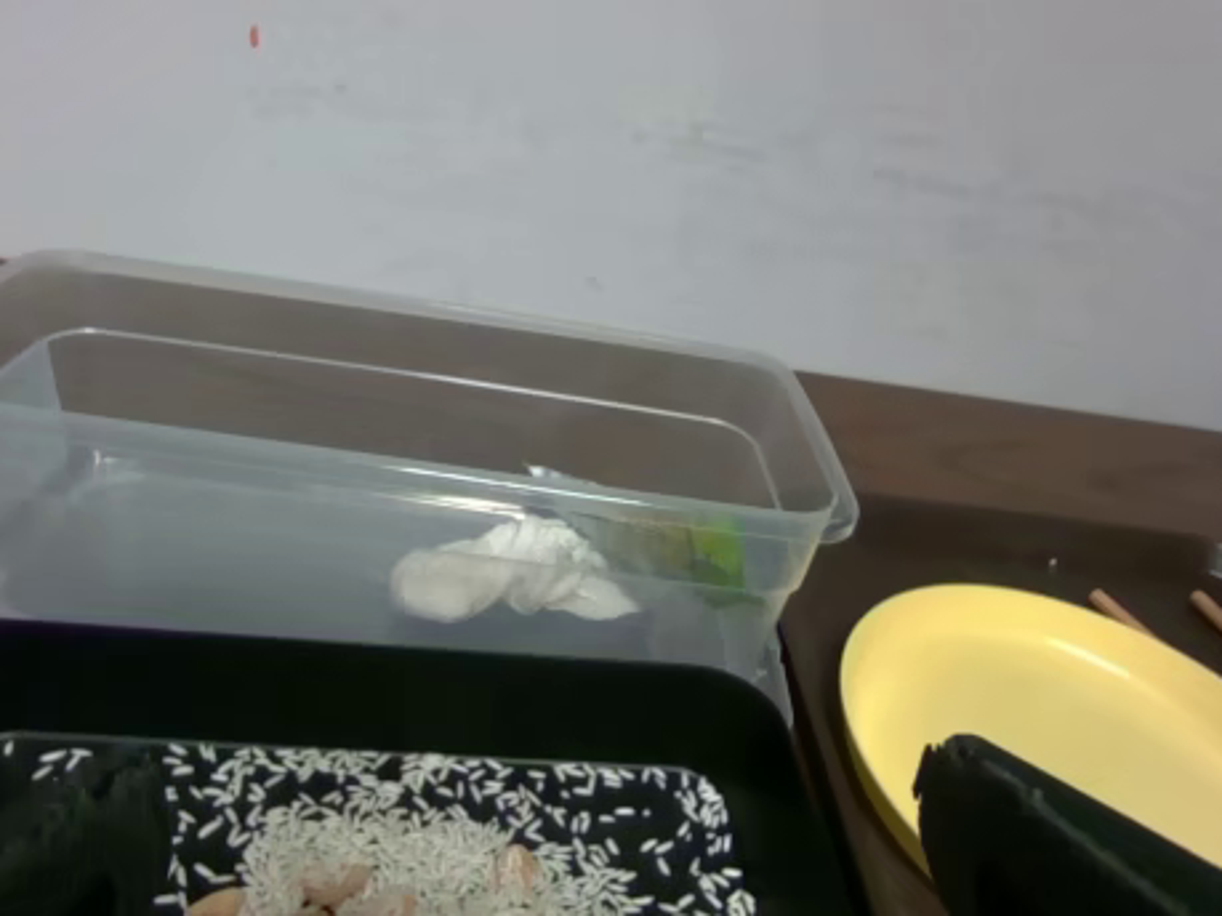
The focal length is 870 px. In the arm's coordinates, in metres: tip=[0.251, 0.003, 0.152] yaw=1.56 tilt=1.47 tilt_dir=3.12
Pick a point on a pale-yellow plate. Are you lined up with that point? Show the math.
Pale-yellow plate: pixel (986, 661)
Going straight down, the gripper lands: below the picture
Error right in the picture ≈ 0.212 m
Error up in the picture ≈ 0.204 m
Picture right, in the arm's axes = (cos(yaw), sin(yaw)) = (cos(1.56), sin(1.56)) = (0.011, 1.000)
Picture up, in the arm's axes = (-sin(yaw), cos(yaw)) = (-1.000, 0.011)
Move = error right × picture right + error up × picture up = 0.212 × (0.011, 1.000) + 0.204 × (-1.000, 0.011) = (-0.202, 0.214) m
New position = tip + move = (0.251, 0.003) + (-0.202, 0.214) = (0.049, 0.217) m
Length of the move = √((-0.202)² + 0.214²) = 0.294 m
Lined up (within 0.02 m)? 0.294 ≥ 0.02, so no
